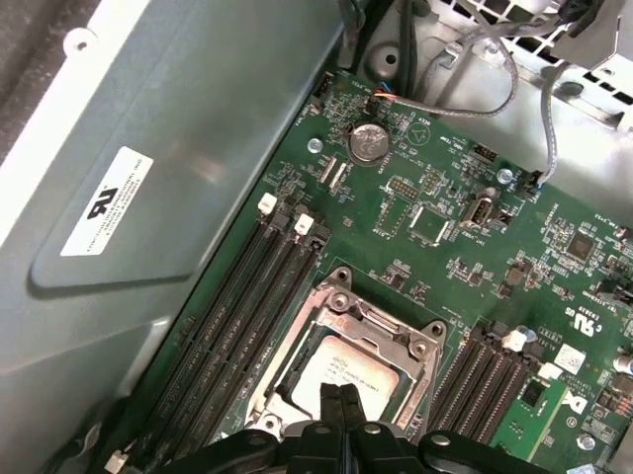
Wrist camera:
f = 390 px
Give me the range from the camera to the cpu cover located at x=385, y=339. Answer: It's roughly 194 millimeters from the lens.
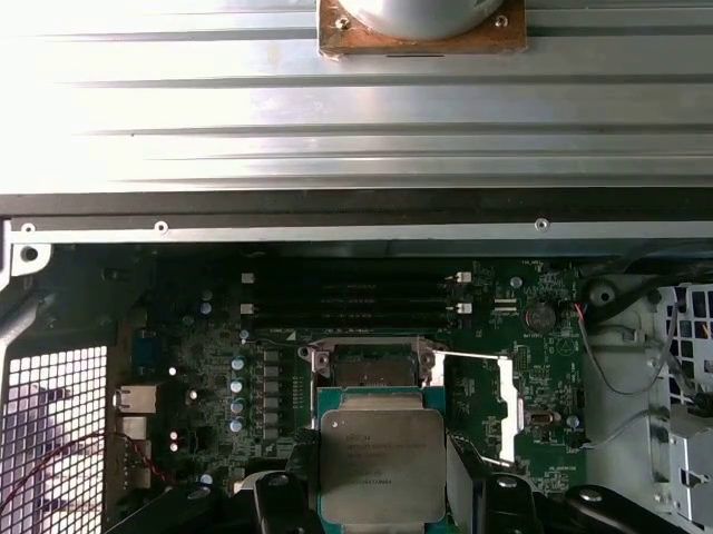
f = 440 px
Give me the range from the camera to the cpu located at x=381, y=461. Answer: It's roughly 149 millimeters from the lens.
